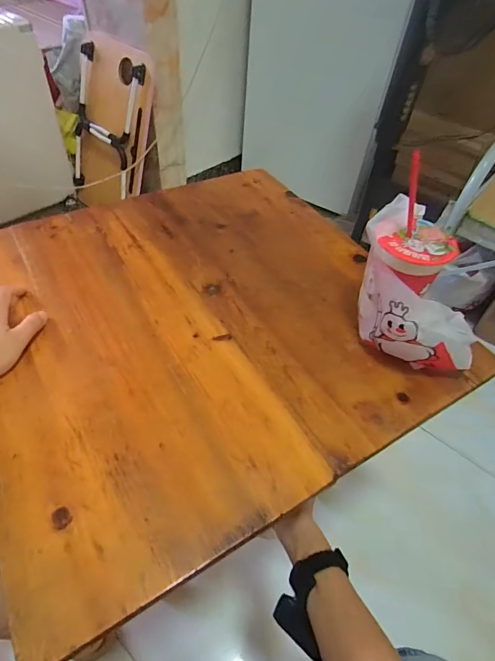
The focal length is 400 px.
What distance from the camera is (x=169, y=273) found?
22.82 inches

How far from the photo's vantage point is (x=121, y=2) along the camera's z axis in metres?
1.25

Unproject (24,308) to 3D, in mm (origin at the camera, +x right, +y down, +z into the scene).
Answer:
(-291, -29, 518)

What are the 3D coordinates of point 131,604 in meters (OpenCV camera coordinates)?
(-0.092, 0.216, 0.312)

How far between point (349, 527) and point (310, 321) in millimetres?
828

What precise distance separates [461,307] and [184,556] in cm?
133.6

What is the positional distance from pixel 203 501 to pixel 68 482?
128 mm

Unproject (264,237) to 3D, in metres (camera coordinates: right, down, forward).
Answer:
(0.028, -0.156, 0.661)

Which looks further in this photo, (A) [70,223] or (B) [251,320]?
(A) [70,223]

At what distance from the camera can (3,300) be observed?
0.49m

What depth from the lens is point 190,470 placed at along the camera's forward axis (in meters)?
0.39

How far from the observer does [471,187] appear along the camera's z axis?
1.07 m

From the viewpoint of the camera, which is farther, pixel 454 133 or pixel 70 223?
pixel 454 133

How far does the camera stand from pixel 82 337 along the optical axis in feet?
1.61

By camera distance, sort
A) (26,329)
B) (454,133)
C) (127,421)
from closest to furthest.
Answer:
1. (127,421)
2. (26,329)
3. (454,133)

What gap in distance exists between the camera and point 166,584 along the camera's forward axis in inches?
12.66

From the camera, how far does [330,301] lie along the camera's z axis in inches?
22.42

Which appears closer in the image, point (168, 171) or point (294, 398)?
point (294, 398)

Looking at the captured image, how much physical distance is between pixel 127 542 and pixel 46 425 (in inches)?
5.89

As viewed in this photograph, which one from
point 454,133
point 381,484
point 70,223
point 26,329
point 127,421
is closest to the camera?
point 127,421

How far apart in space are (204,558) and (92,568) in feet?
0.30

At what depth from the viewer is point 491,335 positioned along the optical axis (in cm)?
137.7

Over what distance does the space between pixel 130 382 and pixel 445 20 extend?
1087 mm
